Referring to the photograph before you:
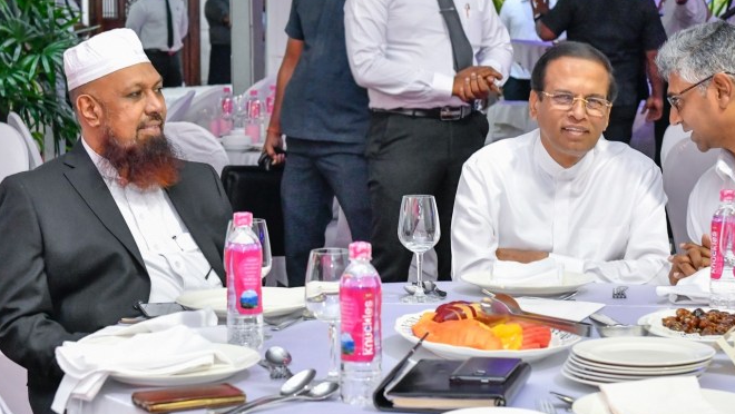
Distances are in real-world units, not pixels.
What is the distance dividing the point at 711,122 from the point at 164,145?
4.98ft

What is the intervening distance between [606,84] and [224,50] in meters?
7.07

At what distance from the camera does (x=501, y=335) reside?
2104 mm

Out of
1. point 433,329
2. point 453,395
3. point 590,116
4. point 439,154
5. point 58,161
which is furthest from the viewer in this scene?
point 439,154

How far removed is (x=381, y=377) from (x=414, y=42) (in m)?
2.79

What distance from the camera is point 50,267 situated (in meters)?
2.66

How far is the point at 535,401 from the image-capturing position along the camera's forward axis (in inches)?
73.5

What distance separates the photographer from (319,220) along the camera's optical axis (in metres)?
5.11

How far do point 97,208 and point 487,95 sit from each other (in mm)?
2078

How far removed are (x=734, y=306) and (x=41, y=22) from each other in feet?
20.1

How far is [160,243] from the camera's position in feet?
9.76

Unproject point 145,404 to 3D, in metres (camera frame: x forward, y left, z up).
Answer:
(1.80, 0.33, -0.30)

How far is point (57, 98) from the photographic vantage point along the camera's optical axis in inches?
309

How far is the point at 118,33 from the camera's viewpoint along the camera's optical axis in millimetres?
3023

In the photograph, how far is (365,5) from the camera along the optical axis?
4.57m

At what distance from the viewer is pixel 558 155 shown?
3.59 metres

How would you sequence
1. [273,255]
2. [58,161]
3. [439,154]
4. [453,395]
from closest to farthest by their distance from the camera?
[453,395] → [58,161] → [439,154] → [273,255]

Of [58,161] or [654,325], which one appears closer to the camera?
[654,325]

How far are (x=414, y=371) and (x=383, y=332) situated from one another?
0.43 metres

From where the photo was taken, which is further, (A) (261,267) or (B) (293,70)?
(B) (293,70)

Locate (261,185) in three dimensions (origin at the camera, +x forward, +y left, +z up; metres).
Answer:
(5.55, 0.49, 0.10)

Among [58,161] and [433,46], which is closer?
[58,161]

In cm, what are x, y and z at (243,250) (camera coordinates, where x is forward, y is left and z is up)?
(218, 23, -8)
